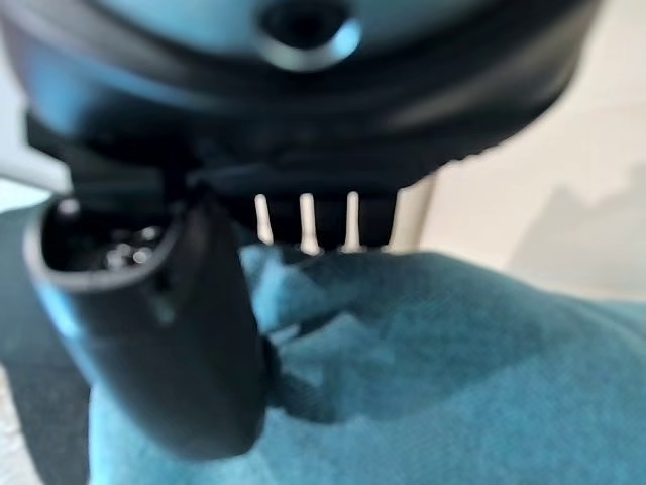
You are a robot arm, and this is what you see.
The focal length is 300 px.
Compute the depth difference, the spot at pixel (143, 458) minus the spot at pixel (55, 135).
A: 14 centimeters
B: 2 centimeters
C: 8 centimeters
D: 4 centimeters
D: 4 centimeters
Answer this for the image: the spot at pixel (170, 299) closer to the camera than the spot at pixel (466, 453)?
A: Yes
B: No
A: Yes
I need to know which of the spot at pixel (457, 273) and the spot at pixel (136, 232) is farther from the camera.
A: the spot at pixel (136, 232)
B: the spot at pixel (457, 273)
B: the spot at pixel (457, 273)
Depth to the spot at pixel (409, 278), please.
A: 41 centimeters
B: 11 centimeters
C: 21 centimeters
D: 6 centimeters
B: 11 centimeters
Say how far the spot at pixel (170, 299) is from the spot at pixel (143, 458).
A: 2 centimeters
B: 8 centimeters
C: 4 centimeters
B: 8 centimeters
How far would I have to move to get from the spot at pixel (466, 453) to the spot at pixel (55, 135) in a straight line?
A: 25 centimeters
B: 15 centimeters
B: 15 centimeters
